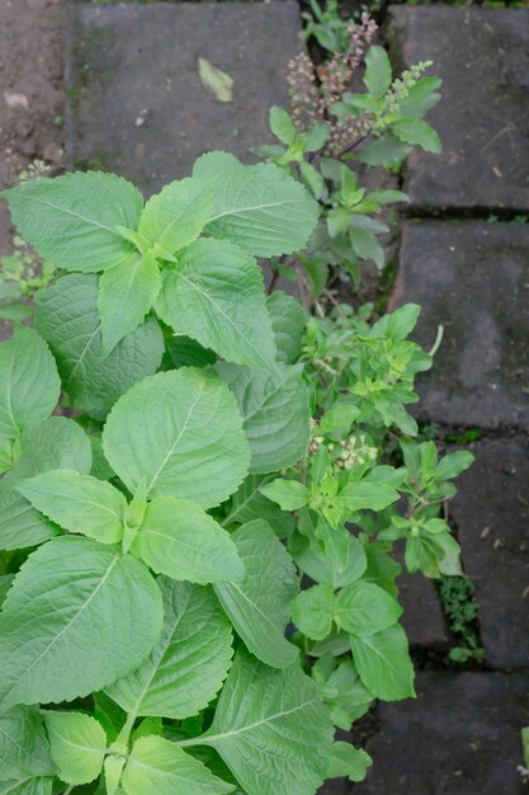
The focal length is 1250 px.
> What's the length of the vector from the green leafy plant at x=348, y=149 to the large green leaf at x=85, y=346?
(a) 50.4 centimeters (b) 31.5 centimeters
b
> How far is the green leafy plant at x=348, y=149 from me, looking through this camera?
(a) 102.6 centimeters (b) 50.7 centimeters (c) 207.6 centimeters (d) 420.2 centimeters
a
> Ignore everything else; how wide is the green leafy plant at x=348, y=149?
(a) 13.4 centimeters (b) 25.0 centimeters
a
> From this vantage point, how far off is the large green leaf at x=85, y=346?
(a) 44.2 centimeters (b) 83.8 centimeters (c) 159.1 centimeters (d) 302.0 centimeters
b
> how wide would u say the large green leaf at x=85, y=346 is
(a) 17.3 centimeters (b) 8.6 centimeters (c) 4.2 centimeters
b
